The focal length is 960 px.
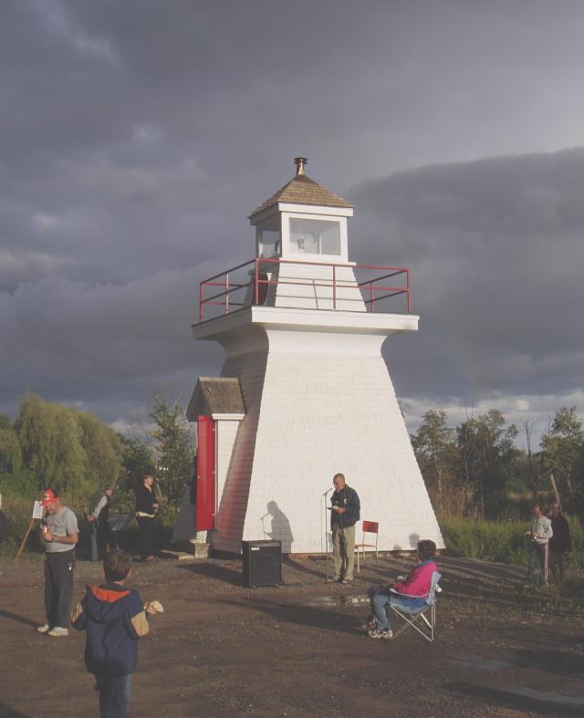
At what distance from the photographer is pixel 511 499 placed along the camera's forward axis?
33531 mm

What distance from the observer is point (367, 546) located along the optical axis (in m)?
19.2

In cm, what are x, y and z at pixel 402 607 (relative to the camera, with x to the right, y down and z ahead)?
(130, 292, 1130)

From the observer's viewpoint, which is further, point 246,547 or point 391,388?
point 391,388

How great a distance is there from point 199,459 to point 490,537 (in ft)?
21.5

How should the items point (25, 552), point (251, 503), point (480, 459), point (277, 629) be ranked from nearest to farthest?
point (277, 629), point (251, 503), point (25, 552), point (480, 459)

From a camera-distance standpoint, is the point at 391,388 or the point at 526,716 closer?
the point at 526,716

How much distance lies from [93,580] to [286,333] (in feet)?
20.8

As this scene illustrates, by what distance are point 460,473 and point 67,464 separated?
55.6 feet

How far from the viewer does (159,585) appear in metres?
16.3

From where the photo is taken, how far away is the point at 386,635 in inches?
455

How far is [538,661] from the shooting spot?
1022 centimetres

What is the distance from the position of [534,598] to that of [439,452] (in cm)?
2481

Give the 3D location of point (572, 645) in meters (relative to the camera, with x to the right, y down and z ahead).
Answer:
(3.24, 3.31, 11.09)

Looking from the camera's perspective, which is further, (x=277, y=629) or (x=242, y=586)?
(x=242, y=586)

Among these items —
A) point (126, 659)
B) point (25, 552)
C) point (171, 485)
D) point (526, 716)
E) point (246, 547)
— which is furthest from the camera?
point (171, 485)

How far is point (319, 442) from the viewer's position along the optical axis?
19.9m

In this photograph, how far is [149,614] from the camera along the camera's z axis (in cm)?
678

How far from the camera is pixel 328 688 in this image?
29.7 feet

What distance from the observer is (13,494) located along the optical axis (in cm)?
3666

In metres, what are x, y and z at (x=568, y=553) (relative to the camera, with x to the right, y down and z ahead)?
(5.72, 4.03, 19.89)

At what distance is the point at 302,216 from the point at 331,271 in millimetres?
1367

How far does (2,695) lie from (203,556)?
11168 millimetres
